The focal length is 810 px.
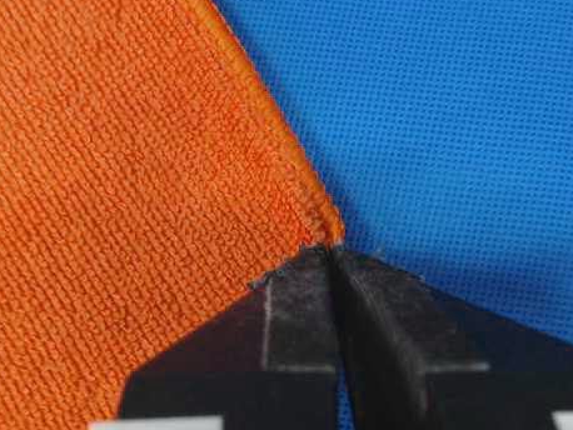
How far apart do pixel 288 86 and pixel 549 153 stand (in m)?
0.052

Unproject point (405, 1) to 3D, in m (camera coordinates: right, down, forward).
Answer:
(0.023, -0.042, 0.162)

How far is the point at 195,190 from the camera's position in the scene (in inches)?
6.57

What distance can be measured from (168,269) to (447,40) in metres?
0.072

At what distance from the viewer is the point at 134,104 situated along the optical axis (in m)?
0.169

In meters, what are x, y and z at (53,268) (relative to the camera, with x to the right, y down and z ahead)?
(-0.048, 0.011, 0.164)

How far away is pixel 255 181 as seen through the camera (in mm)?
168

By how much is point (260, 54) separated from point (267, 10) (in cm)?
1.0

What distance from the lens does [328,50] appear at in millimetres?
160

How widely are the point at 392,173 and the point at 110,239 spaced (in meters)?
0.058

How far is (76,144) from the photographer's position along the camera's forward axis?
16.7 centimetres

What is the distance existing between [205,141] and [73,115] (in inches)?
1.11

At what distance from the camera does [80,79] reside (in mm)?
169

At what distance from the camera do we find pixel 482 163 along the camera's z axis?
0.515ft

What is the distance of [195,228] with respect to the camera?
0.545 feet

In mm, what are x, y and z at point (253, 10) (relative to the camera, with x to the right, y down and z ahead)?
(-7, -40, 161)

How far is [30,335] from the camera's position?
16.2 cm

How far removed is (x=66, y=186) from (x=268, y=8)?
0.179 feet
